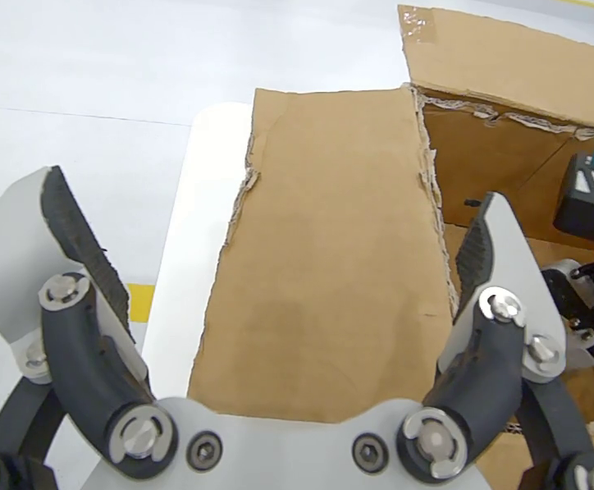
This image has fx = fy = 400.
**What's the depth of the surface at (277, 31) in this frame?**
1689 millimeters

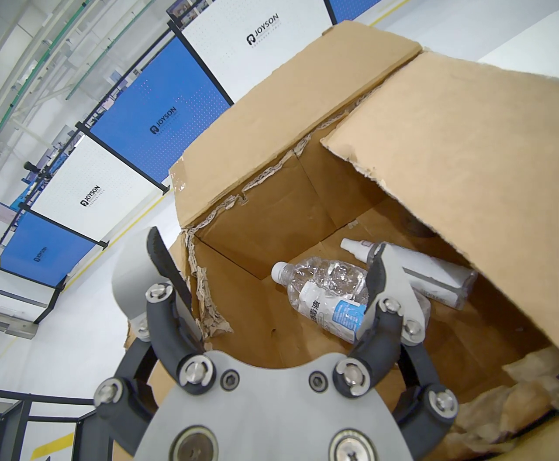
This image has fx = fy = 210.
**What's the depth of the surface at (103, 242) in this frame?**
3010 millimeters

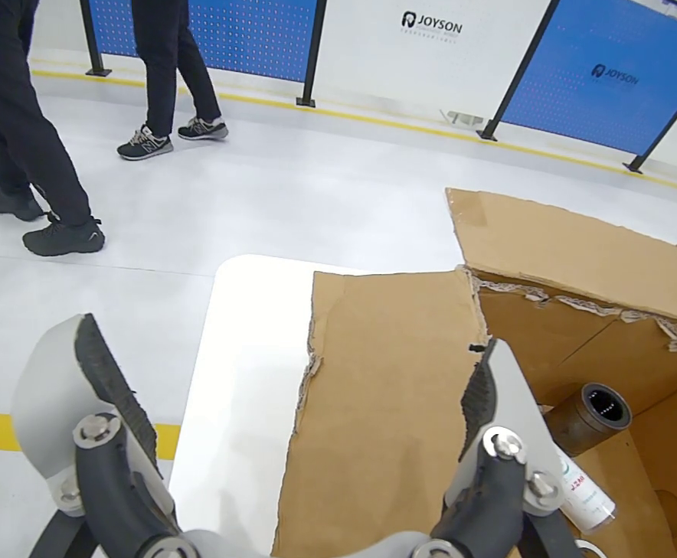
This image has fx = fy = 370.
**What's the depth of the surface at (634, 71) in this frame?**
2804 millimeters

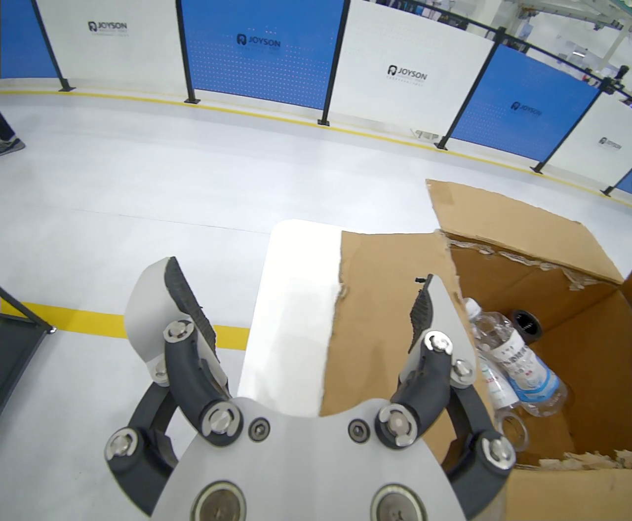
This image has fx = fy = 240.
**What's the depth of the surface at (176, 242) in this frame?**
1209 millimeters

